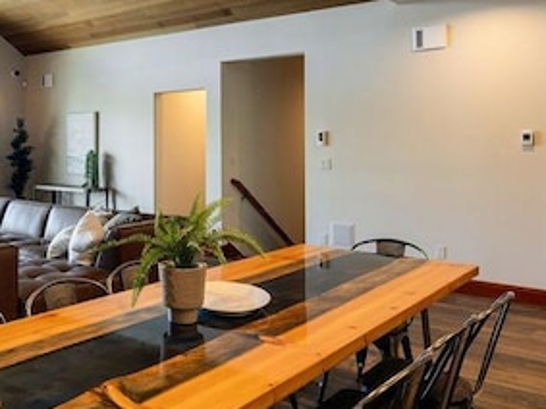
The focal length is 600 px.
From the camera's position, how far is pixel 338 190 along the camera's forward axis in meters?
6.24

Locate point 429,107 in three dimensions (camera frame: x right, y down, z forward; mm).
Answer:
(1344, -886, 5723)

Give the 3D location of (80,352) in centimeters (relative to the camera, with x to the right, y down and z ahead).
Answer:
(-53, 41, 162)

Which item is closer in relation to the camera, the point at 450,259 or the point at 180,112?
the point at 450,259

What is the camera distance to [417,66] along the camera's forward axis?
18.8ft

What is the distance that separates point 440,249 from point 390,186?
707 millimetres

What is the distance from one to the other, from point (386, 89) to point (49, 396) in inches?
199

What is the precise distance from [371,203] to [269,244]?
1.98 m

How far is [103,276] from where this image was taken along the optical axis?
4.08m

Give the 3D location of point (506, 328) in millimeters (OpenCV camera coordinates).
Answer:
(1567, 848, 4683)

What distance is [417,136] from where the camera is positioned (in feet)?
19.0

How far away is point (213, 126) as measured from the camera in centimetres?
701

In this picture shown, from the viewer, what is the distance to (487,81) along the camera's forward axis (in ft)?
17.9

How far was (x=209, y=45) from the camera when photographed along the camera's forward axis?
22.8 feet

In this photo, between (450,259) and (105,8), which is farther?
(105,8)

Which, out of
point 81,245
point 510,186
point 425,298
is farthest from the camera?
point 510,186

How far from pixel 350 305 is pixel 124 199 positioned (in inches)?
241

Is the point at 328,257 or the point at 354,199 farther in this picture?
the point at 354,199

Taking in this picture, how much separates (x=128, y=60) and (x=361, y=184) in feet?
11.6

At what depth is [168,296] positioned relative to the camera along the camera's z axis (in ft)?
6.06

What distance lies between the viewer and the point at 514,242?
215 inches

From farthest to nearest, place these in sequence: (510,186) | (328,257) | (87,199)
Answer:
(87,199) → (510,186) → (328,257)

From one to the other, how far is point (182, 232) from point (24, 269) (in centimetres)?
282
